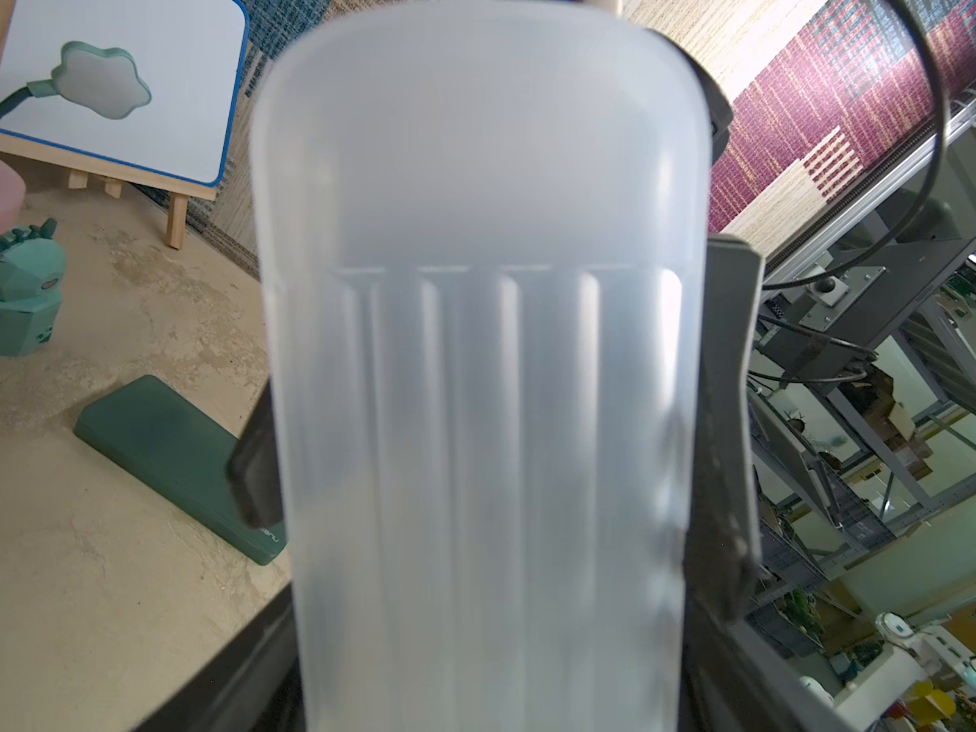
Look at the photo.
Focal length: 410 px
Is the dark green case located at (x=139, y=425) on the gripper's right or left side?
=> In this image, the dark green case sits on the gripper's left.
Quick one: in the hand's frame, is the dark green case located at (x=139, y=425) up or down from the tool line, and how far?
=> For the arm to point straight at the dark green case located at (x=139, y=425), its up/down shift in the gripper's frame is 12.6 cm down.
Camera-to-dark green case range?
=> The z-distance from the camera to the dark green case is 36.0 cm.
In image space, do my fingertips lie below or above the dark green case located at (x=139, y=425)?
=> The fingertips appear below the dark green case located at (x=139, y=425) in the picture.
